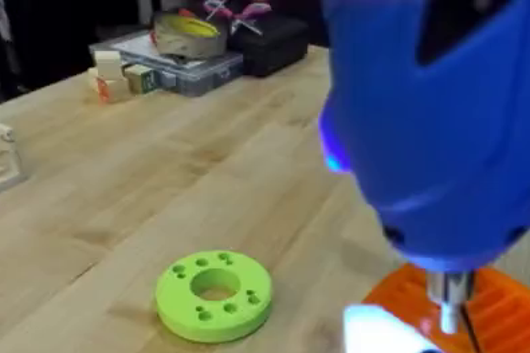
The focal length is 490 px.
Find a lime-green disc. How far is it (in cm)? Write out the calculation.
Location: (214, 287)
Opposite edges: (156, 297), (271, 297)
Span in the image = 271 − 156 = 115 px
Physical span ≈ 8.4 cm
Distance from the camera = focal length × physical span ÷ span in the image = 490 × 8.4 ÷ 115 = 35.8 cm
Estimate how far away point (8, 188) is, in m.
0.480
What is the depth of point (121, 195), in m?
0.489
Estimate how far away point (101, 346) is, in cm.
34.0
